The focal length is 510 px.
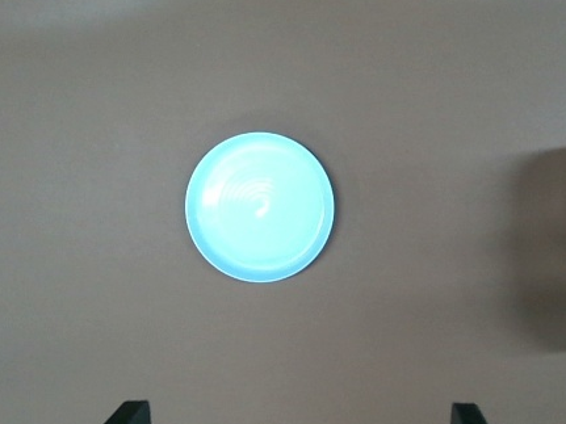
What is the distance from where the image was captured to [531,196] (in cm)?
61.1

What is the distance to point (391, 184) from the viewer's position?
634 mm

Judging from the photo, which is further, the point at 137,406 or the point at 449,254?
the point at 449,254

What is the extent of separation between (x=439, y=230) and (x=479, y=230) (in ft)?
0.168

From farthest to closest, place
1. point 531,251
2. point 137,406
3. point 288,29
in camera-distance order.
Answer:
point 288,29 → point 531,251 → point 137,406

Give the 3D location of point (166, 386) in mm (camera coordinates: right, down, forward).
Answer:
(-152, 229, 670)

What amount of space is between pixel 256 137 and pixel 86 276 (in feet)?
0.944

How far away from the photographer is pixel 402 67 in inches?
24.89

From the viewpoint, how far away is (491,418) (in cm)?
61.7

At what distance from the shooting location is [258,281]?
64.1 centimetres

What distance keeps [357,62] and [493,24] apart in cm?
17.4

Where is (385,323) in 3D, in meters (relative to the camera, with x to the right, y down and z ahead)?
(0.131, 0.143, 0.634)

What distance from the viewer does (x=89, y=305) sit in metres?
0.683

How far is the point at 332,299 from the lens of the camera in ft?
2.109

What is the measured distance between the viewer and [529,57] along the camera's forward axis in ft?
2.008

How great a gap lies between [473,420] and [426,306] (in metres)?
0.521

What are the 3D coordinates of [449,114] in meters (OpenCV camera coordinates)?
(0.208, -0.121, 0.625)

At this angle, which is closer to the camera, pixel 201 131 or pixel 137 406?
pixel 137 406

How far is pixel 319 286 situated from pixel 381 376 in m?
0.140

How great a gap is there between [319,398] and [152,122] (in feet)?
1.355

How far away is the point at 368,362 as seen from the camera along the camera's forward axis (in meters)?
0.637

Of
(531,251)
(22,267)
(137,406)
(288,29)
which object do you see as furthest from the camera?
(22,267)

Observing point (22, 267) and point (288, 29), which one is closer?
point (288, 29)
